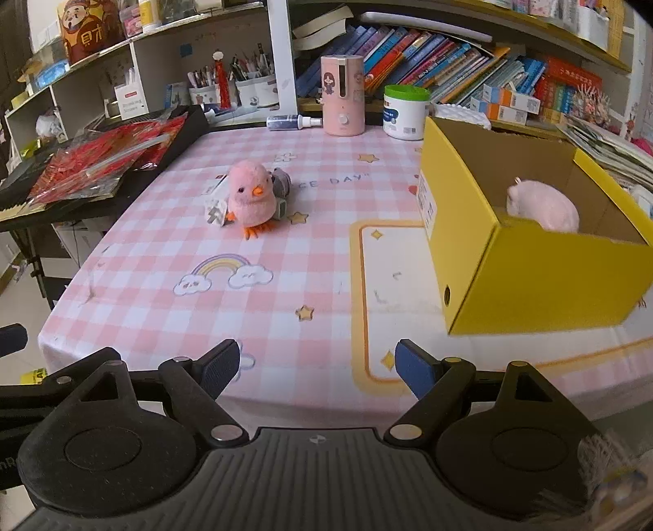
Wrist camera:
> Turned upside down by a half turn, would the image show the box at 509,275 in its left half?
yes
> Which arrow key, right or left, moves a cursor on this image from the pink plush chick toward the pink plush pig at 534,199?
right
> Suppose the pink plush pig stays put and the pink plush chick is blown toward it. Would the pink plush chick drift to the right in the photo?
yes
